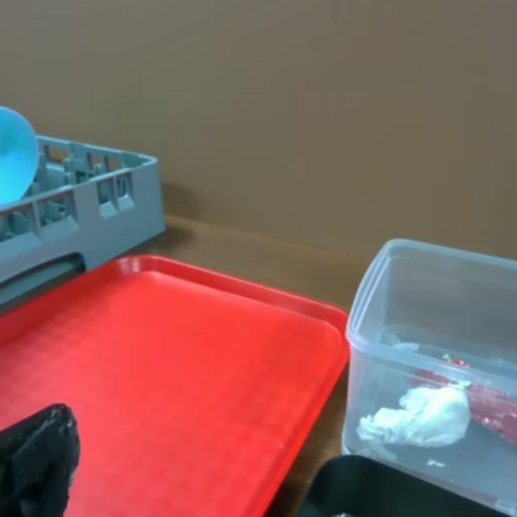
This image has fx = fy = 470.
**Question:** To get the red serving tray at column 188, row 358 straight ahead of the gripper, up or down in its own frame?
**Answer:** Down.

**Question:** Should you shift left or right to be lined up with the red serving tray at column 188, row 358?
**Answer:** Left.

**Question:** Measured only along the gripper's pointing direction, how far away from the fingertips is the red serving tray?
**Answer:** Roughly 25.6cm.

